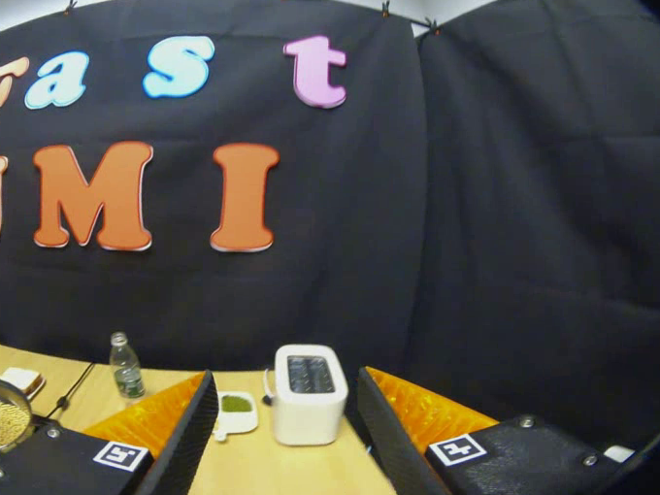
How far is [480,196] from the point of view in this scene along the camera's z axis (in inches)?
28.07

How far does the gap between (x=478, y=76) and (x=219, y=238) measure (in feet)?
2.672

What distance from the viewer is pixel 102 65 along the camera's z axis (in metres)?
0.486

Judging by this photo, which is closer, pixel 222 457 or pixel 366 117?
pixel 222 457

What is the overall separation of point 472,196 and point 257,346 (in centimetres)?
67.3

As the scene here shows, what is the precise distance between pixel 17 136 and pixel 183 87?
45.3 cm

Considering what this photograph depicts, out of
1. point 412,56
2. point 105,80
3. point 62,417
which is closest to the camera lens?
point 62,417

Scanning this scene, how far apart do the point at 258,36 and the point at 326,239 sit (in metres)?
0.581

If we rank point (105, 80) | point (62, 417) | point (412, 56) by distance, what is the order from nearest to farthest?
1. point (62, 417)
2. point (105, 80)
3. point (412, 56)

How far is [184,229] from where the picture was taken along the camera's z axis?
63.0cm

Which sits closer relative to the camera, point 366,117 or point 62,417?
point 62,417

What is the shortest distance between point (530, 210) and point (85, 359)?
1.159m

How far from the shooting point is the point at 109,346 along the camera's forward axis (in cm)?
61.9

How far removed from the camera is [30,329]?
530 mm

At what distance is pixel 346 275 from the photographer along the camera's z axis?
750 mm

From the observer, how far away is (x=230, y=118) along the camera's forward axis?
61.3 centimetres

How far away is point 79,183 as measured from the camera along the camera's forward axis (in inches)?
20.84

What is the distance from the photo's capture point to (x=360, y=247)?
0.743m

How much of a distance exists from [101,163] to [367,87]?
2.121 ft

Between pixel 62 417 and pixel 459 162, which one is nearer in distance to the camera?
pixel 62 417

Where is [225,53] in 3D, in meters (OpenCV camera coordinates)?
(-0.211, -0.509, 0.579)

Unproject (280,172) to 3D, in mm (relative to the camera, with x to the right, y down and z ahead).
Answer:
(-102, -189, 677)

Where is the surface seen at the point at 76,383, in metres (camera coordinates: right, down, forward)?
(-0.568, 0.358, 0.494)
